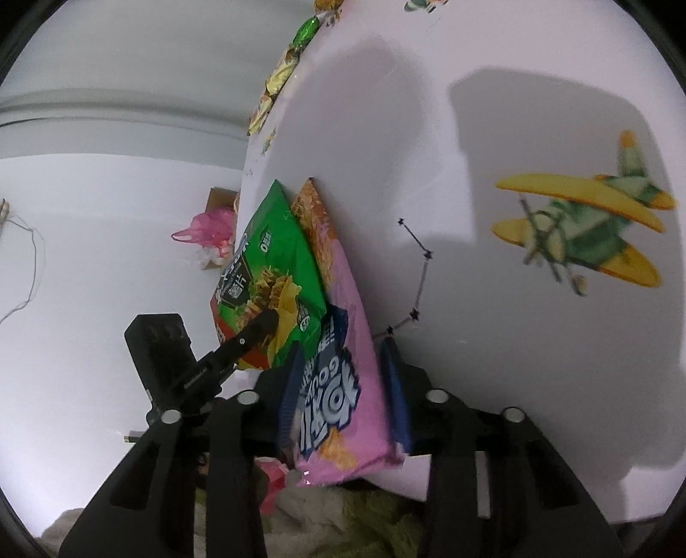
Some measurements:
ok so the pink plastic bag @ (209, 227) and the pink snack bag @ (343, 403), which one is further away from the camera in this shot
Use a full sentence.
Depth comparison of the pink plastic bag @ (209, 227) and the pink snack bag @ (343, 403): the farther is the pink plastic bag.
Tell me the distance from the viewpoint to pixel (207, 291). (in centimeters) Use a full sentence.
Measured from the camera, pixel (207, 291) is 151.3 centimeters away.
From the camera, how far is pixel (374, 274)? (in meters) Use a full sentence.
Pixel (374, 274) lies at roughly 0.148 meters from the camera.
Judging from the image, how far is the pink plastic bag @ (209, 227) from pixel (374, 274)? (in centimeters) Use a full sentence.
Between the pink plastic bag @ (209, 227) and pixel (374, 274), the distance is 129.2 centimeters.
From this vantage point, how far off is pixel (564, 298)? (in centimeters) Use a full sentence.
Relative to the camera, pixel (564, 298) sits at a depth of 6.4 centimeters.
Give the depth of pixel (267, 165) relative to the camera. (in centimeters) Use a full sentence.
The camera sees pixel (267, 165) at a depth of 35.0 centimeters.
